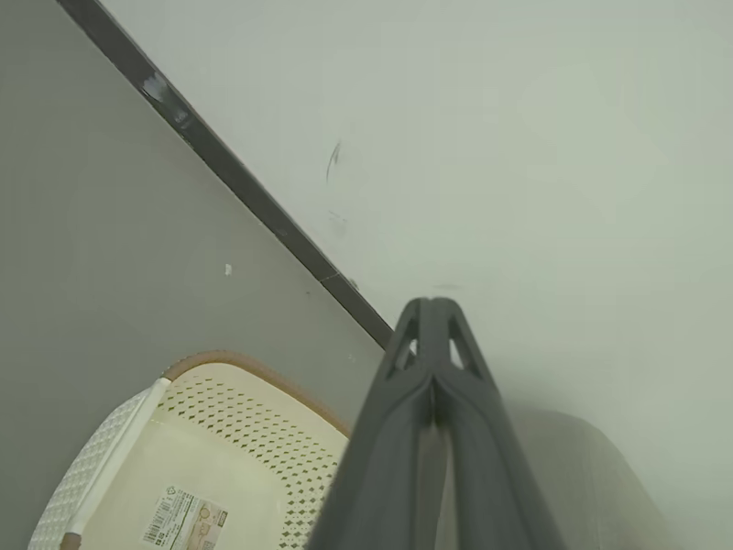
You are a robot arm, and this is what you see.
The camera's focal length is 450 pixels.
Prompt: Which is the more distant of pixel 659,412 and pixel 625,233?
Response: pixel 659,412

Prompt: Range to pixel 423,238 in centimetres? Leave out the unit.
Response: 63.8

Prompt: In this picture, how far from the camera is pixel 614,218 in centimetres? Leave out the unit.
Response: 52.2

